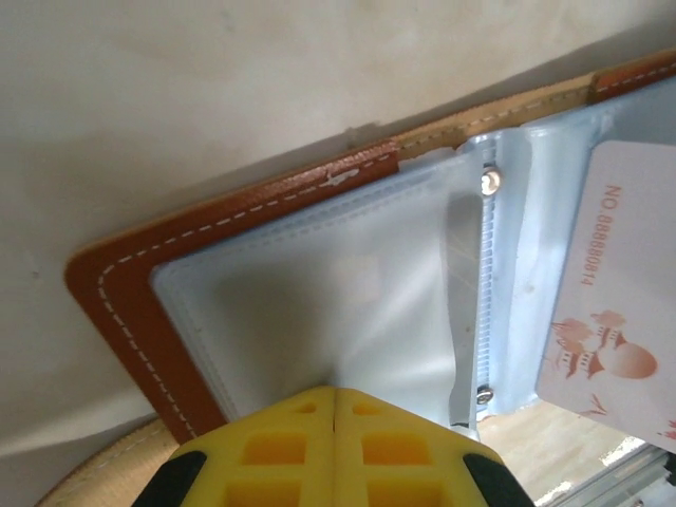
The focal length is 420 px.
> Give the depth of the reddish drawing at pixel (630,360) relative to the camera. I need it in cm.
10.1 centimetres
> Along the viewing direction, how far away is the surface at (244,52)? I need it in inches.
2.4 inches
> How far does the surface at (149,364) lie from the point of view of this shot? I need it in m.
0.075 metres
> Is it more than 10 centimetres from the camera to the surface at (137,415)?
no
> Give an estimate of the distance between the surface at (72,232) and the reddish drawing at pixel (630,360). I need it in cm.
12.3 centimetres
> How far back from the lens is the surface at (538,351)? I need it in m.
0.119 metres
